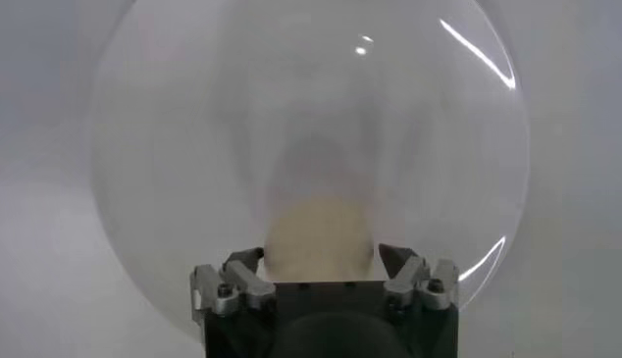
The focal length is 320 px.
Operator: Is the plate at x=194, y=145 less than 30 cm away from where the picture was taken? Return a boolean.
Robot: true
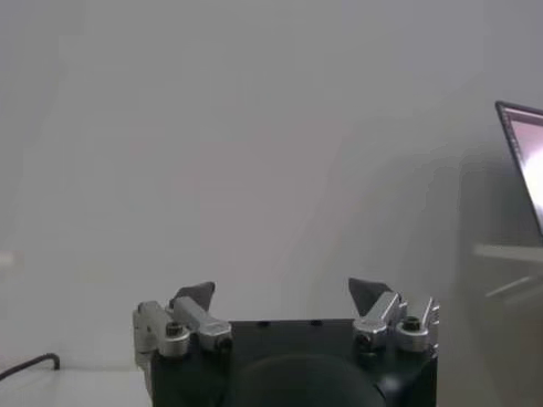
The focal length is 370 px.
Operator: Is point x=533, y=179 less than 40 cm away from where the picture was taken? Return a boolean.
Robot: false
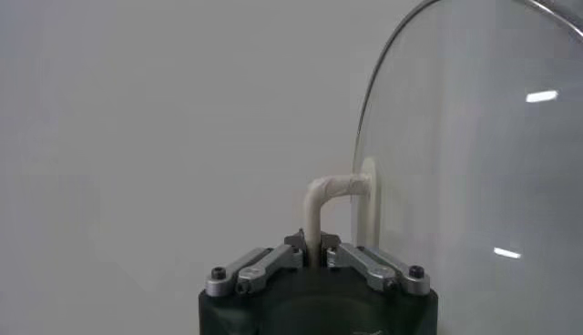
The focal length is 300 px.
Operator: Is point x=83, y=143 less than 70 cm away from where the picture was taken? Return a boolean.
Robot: true
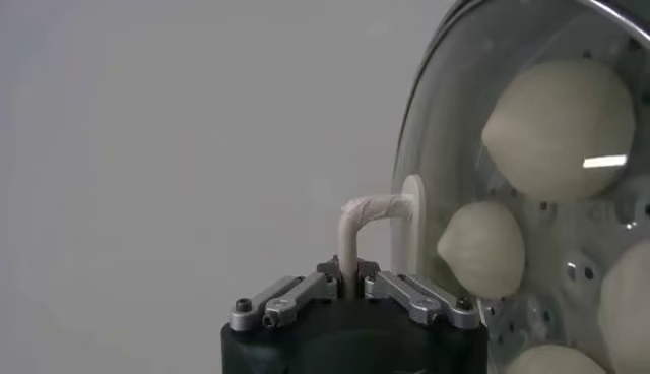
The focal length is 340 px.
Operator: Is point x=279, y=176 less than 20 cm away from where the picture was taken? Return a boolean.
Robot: false
